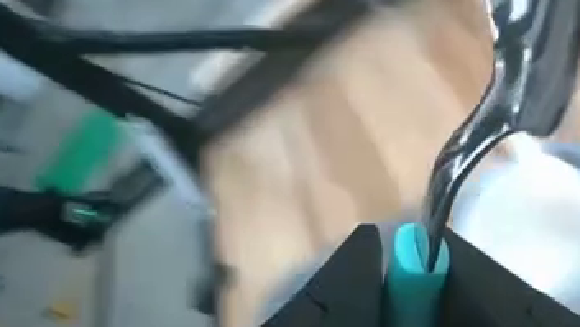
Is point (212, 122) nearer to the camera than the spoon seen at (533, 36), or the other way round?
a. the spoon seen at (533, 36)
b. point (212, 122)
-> a
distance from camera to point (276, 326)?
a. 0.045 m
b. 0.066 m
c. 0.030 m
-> b
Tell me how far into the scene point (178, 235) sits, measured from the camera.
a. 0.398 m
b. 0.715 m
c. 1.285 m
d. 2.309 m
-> b
